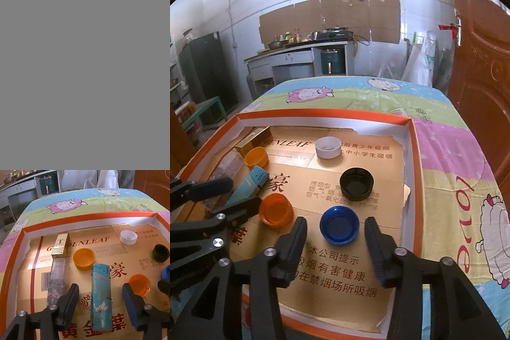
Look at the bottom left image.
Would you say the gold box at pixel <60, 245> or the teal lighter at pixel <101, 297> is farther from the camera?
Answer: The gold box.
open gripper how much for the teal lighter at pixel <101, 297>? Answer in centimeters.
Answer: 2.2 cm.
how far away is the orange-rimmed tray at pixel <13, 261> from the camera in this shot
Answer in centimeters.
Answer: 13.5 cm.
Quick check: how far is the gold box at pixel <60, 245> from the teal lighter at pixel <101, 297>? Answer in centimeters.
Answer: 9.6 cm.
